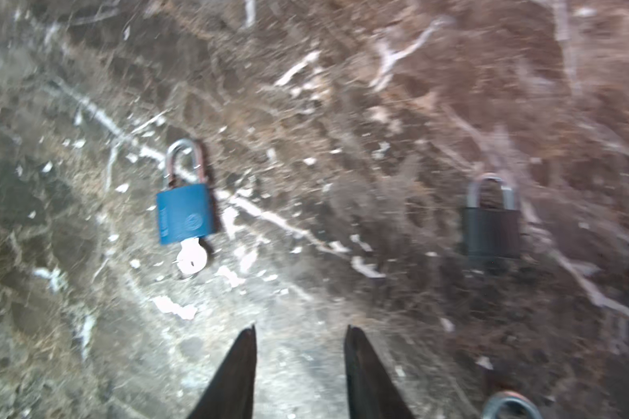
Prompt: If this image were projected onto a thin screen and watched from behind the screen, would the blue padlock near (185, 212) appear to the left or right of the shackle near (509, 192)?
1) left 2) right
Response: 2

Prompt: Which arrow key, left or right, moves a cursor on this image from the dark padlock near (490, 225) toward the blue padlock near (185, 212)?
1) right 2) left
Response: 2

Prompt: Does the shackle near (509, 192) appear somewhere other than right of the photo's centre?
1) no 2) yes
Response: 1

